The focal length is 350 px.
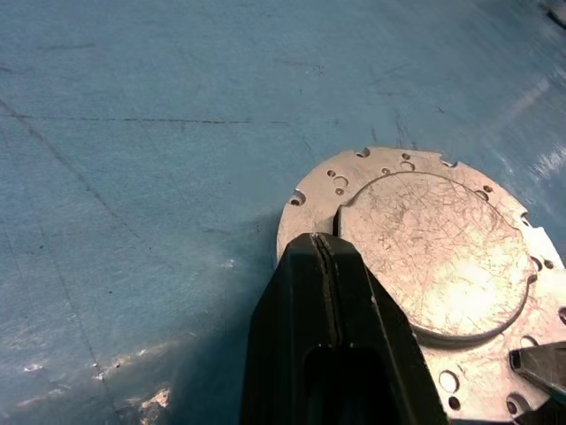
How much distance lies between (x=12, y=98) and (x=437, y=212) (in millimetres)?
155

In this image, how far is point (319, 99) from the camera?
204mm

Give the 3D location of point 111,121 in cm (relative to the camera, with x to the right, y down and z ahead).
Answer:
(-6.8, -3.7, 13.7)

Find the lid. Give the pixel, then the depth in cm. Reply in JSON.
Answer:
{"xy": [433, 257], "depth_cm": 10.2}

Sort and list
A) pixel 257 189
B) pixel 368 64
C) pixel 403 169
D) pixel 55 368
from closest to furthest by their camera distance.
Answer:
pixel 55 368, pixel 403 169, pixel 257 189, pixel 368 64

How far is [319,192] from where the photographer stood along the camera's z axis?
11.9 centimetres

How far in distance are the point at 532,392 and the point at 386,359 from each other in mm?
58

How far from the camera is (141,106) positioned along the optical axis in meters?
0.147

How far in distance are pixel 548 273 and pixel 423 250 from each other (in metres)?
0.044

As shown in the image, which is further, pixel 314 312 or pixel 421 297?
pixel 421 297

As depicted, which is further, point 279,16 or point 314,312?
point 279,16

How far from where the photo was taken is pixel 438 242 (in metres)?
0.106

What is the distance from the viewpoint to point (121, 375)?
3.73 inches

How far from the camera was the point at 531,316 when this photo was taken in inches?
3.94

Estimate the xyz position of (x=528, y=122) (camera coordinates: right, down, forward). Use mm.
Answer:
(235, -89, 330)

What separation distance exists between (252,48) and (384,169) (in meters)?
0.124

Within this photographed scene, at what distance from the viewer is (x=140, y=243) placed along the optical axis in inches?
4.57

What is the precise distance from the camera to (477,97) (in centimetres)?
30.9
